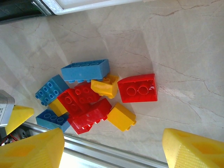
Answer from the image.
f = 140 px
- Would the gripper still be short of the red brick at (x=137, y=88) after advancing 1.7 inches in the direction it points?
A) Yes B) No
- A) Yes
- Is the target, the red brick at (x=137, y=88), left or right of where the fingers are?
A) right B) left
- A) right
